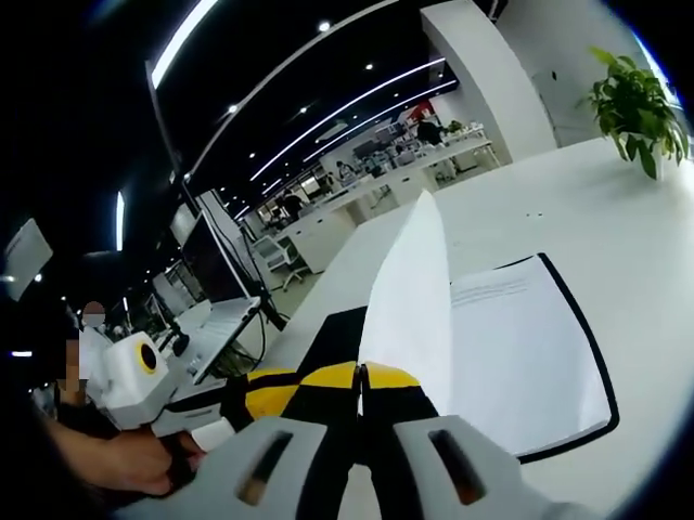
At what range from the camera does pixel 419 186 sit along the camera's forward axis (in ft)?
7.355

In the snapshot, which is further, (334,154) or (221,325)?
(334,154)

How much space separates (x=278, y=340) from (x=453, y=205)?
0.713m

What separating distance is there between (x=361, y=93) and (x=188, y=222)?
4.504 meters

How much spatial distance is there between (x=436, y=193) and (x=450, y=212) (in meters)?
0.330

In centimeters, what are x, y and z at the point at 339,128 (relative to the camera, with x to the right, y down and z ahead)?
(-44.5, -377.5, 551.3)

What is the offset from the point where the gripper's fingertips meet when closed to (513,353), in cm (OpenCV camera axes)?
(17.8, 4.1, 8.0)

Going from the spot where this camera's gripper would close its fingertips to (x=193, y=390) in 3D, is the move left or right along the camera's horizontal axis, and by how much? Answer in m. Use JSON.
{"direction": "left", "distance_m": 0.153}

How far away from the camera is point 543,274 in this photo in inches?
10.50

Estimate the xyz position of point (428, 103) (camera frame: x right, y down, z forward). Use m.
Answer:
(2.073, -4.610, 5.101)

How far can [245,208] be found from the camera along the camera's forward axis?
516.9 centimetres

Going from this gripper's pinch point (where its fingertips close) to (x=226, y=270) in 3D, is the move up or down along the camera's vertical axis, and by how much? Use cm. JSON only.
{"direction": "up", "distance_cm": 4.9}

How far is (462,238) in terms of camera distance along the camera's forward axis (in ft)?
1.689

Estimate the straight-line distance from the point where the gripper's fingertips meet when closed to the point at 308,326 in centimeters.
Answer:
45.7

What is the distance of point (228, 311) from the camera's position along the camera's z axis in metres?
0.527

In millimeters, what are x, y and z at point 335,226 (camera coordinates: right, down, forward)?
(-241, -450, 2677)

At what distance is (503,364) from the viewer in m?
0.202

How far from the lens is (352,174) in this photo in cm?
538.2

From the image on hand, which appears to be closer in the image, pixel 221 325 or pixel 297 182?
pixel 221 325

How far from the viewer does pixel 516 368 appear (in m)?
0.187

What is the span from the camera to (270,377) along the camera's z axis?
17.2 centimetres

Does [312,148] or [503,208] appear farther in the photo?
[312,148]

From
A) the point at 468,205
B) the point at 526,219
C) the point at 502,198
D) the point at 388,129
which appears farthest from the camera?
the point at 388,129

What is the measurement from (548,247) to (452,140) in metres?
4.714

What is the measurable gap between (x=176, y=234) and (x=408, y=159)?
4942 millimetres

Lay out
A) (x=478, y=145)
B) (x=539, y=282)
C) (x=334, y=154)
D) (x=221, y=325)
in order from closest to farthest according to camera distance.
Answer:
(x=539, y=282) → (x=221, y=325) → (x=478, y=145) → (x=334, y=154)

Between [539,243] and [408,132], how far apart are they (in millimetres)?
5078
